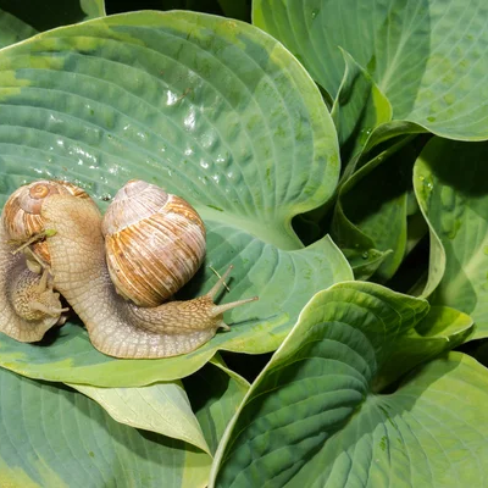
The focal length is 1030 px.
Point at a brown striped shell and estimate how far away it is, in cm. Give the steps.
Pixel: (151, 243)
Edges: (145, 182), (156, 304)
Span in the image = √((156 - 145)² + (304 - 182)²) = 122 px
Real span ≈ 4.0 cm
Depth = focal length · real span / span in the image = 1030 · 4.0 / 122 = 33.8 cm
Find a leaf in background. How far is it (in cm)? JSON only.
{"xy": [99, 144], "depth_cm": 35.2}
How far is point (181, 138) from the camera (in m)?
0.35
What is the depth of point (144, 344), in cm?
33.2
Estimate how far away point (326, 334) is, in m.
0.30
